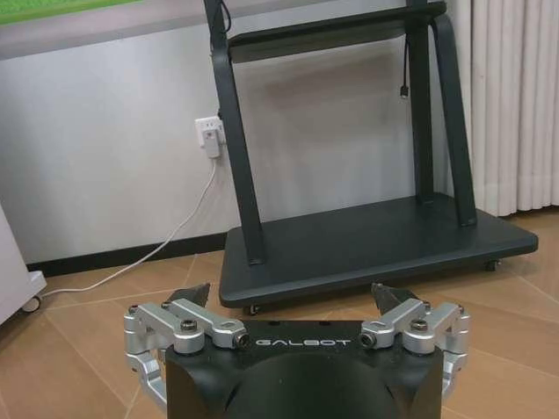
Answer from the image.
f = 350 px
**distance from the spot at (17, 382) to the spot at (422, 251)?
A) 34 inches
B) 16 inches**
A) 34 inches

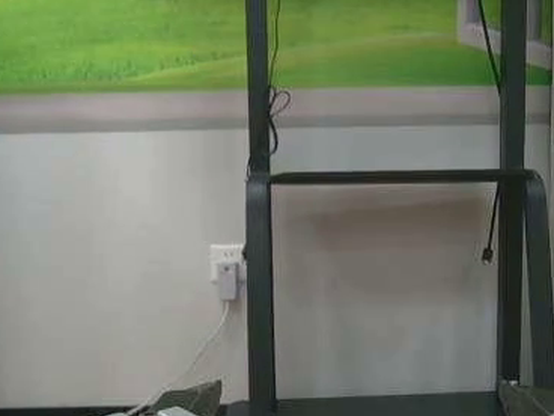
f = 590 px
**distance from the spot at (137, 199) to the spot at (103, 201)?
A) 2 inches
B) 3 inches
C) 1 inch**
B) 3 inches

